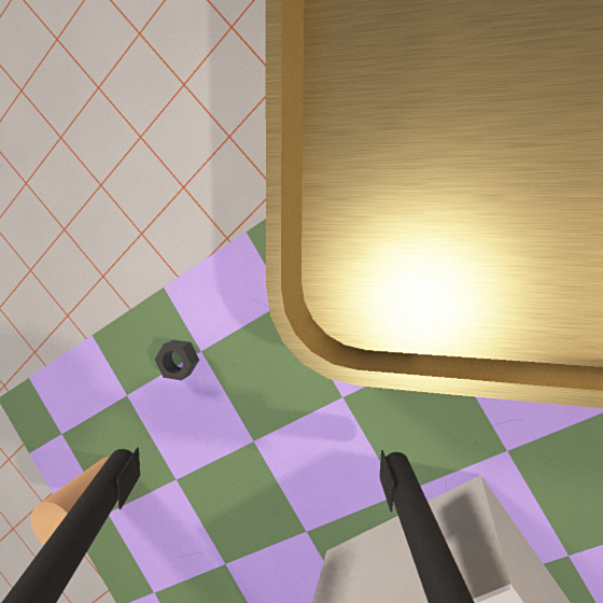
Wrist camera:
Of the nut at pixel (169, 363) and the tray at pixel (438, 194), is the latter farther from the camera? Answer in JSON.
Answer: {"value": false}
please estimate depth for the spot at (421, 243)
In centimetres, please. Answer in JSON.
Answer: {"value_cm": 16.9}
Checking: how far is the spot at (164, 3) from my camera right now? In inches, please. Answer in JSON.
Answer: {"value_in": 7.2}
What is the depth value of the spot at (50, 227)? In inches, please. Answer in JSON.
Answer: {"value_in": 8.4}
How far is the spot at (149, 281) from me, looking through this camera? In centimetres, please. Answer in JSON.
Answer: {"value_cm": 20.5}
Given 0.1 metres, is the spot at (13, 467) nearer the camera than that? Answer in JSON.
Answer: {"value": false}
